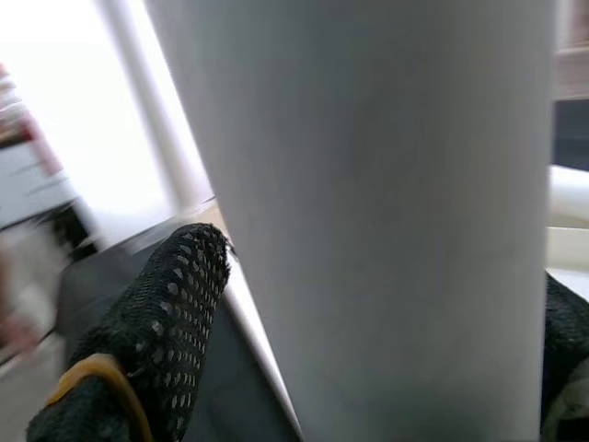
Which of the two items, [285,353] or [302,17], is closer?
[302,17]

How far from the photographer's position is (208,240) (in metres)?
0.08

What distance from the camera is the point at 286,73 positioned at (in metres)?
0.04

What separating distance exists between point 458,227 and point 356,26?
26 mm

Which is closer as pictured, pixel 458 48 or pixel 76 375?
pixel 458 48

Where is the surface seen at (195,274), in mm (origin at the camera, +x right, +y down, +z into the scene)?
(-19, 12, 73)

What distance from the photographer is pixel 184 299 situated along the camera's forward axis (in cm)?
6.6

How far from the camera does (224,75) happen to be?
42 millimetres

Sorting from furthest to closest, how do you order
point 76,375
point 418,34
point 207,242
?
point 207,242 → point 76,375 → point 418,34

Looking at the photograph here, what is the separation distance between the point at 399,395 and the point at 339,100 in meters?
0.04

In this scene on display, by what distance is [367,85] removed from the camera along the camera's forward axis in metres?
0.04

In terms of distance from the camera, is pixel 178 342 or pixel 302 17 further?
pixel 178 342

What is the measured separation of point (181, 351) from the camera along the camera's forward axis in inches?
2.43

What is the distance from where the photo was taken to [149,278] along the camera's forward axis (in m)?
0.07

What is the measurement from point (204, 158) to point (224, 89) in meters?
0.01

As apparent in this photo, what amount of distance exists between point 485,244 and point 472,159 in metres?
0.01

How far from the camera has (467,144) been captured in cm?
4.1

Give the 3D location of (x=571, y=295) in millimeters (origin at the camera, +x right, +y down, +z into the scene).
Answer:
(49, 14, 66)

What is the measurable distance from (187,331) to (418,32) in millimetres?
56

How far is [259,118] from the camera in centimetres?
4.2

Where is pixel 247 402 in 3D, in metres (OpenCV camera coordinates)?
(-0.033, 0.130, 0.254)

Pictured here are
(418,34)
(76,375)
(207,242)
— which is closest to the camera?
(418,34)
